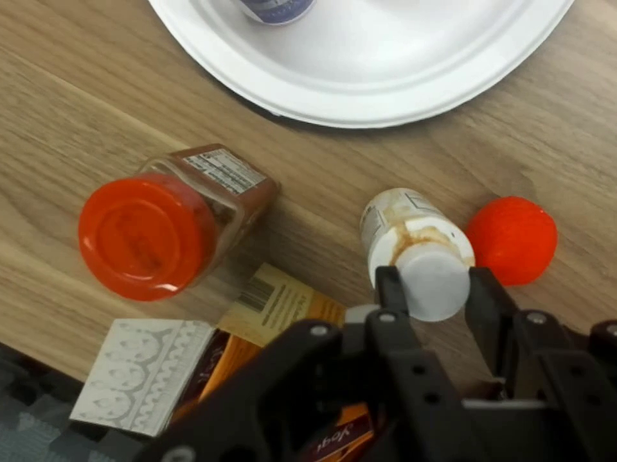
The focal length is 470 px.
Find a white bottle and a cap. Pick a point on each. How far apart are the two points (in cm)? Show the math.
White bottle: at (414, 241), depth ≈ 17.5 cm
Cap: at (146, 219), depth ≈ 15.5 cm
Offset in the image plane ≈ 9.1 cm
Depth offset = 17.5 − 15.5 = 2.0 cm
Total distance = √(offset in the image plane² + depth offset²) = √(9.1² + 2.0²) = 9.3 cm
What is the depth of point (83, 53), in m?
0.246
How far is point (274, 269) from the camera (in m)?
0.266
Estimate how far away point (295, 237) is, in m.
0.266
